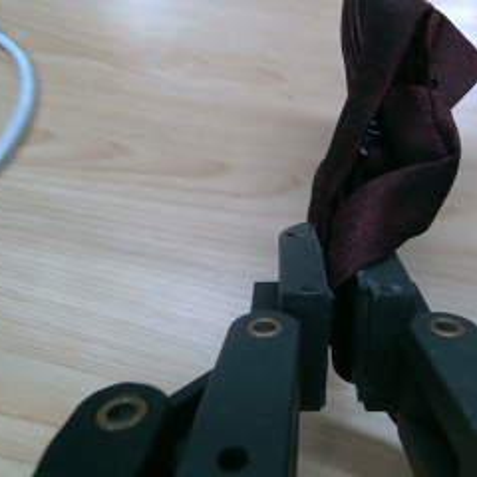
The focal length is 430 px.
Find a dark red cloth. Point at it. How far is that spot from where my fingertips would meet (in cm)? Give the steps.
Where the fingertips would meet: pixel (329, 271), depth ≈ 11.2 cm
Dark red cloth: pixel (402, 58), depth ≈ 8.7 cm
Ahead = object depth − fingertip depth = 8.7 − 11.2 = -2.5 cm
Right of the fingertips ≈ 1.3 cm
Down from the fingertips ≈ -4.5 cm
Total distance = √(ahead² + right² + down²) = √((-2.5)² + 1.3² + (-4.5)²) = 5.3 cm
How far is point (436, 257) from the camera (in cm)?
16.6
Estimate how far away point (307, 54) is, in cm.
21.6
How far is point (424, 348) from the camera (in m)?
0.07
